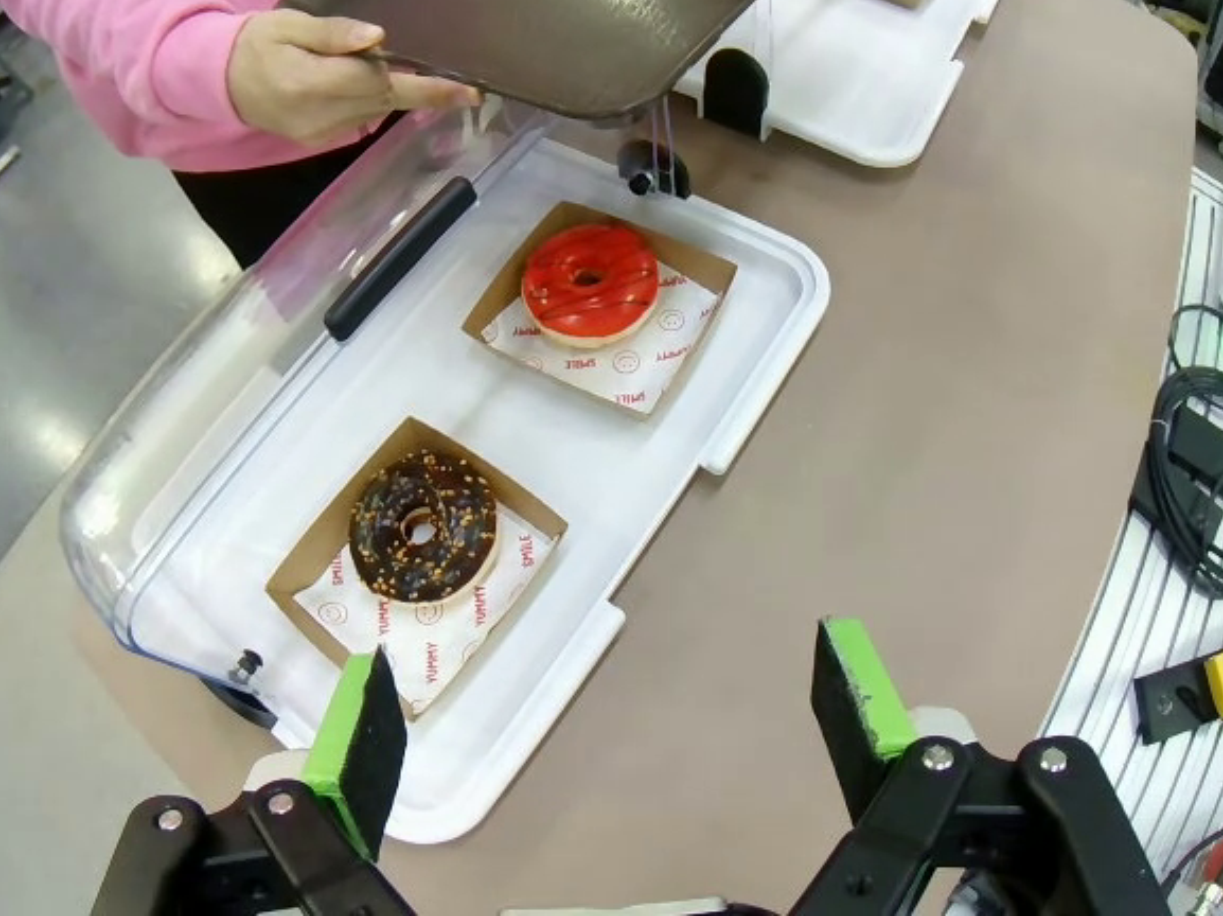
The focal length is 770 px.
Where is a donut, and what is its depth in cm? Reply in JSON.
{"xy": [422, 522], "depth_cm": 44.5}
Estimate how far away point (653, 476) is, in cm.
46.8
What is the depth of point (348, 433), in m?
0.50
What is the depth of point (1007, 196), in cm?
55.1
